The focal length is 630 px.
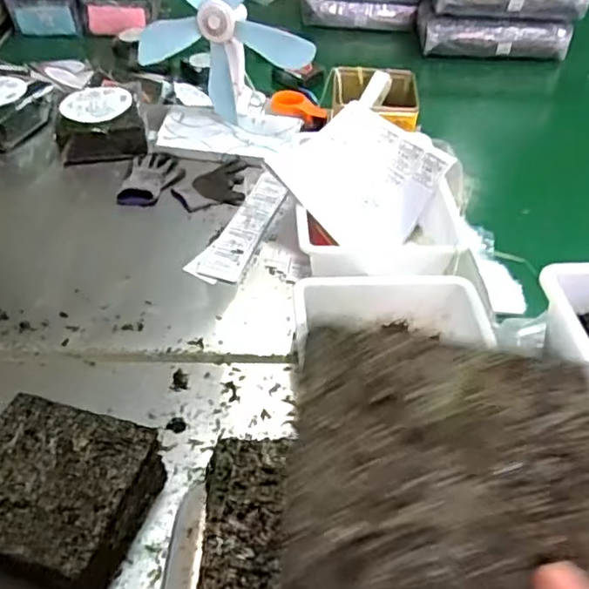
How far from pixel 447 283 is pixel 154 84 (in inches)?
64.22

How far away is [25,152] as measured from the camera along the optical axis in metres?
1.426

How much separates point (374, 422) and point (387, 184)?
894mm

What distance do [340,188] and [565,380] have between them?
86.6cm

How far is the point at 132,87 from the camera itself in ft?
4.843

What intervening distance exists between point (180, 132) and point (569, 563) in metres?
1.237

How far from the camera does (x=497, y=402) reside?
0.372m

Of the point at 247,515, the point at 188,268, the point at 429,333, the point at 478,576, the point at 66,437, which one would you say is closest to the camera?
the point at 478,576

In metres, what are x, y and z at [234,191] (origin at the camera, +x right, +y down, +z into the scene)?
(-0.123, -0.212, 1.297)

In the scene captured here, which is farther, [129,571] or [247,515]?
[129,571]

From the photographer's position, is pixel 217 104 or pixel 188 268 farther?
pixel 217 104

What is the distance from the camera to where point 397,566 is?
32.4 centimetres

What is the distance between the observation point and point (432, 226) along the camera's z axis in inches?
45.13

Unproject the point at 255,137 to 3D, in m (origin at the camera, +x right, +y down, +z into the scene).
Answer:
(-0.085, -0.343, 1.374)

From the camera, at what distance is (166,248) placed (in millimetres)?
1150

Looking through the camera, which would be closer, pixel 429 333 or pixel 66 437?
pixel 66 437

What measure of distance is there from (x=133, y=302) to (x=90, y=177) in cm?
40.4

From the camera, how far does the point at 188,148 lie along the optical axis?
1.355m

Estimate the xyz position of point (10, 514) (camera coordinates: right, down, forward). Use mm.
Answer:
(-314, 244, 698)

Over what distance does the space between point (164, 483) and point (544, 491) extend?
571 mm

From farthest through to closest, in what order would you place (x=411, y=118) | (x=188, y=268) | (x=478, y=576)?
(x=411, y=118)
(x=188, y=268)
(x=478, y=576)

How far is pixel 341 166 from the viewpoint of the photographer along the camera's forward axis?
121.5cm

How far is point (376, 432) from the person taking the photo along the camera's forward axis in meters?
0.354
